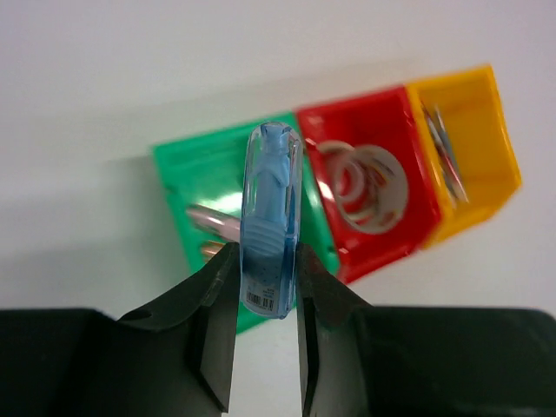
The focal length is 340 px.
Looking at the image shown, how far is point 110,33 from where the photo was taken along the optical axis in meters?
0.302

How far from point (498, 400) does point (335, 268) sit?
270mm

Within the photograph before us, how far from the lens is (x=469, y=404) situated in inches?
1.15

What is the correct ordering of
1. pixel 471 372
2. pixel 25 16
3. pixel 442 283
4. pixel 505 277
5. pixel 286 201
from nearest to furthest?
pixel 471 372
pixel 286 201
pixel 25 16
pixel 442 283
pixel 505 277

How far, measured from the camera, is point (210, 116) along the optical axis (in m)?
0.331

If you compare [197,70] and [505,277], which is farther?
[505,277]

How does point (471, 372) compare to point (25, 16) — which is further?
point (25, 16)

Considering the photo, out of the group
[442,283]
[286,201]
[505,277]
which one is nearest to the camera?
[286,201]

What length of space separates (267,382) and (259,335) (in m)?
0.051

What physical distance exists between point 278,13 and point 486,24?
294 millimetres

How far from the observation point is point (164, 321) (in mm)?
65

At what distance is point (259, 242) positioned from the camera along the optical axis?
5.38 inches

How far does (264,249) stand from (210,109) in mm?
234

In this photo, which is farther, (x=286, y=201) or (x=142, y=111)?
(x=142, y=111)

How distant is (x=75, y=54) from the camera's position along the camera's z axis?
293 mm

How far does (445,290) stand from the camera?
0.423 meters

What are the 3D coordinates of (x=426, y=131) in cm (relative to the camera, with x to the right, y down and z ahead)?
(14.0, -7.8, 32.2)

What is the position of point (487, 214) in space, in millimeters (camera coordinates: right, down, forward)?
(243, 1, 394)

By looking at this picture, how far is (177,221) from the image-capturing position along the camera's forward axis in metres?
0.259

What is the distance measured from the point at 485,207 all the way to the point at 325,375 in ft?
1.319

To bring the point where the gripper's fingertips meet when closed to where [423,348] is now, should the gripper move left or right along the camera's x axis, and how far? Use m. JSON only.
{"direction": "right", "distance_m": 0.020}

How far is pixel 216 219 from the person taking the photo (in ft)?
1.045

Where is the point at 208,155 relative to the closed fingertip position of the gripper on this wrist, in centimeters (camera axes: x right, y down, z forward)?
(-6.3, -7.1, 17.6)

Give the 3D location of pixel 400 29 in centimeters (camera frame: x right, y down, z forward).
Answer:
(14.4, -22.0, 40.1)

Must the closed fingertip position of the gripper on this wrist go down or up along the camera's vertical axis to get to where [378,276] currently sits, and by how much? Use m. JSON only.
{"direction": "down", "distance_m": 0.057}

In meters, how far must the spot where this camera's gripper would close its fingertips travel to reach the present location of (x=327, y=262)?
0.150

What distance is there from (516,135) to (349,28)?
27.9cm
